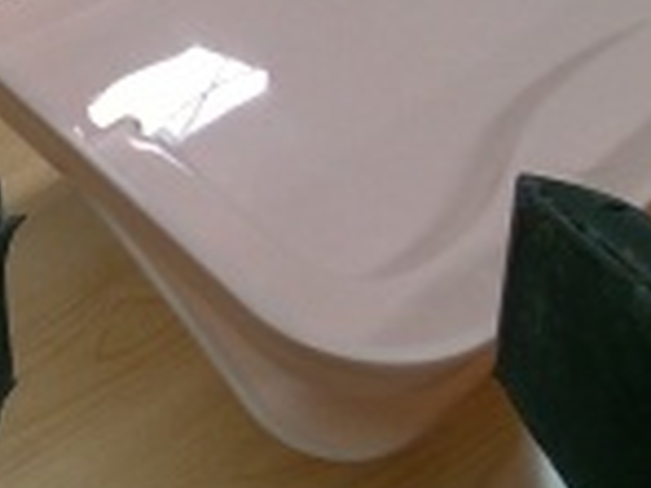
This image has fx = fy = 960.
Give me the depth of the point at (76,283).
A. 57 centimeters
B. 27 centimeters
B. 27 centimeters
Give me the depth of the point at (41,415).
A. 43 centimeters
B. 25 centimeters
B. 25 centimeters
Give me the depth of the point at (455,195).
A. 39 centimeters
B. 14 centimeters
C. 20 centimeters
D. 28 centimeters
C. 20 centimeters
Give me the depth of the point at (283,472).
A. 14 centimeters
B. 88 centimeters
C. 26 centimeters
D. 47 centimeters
C. 26 centimeters
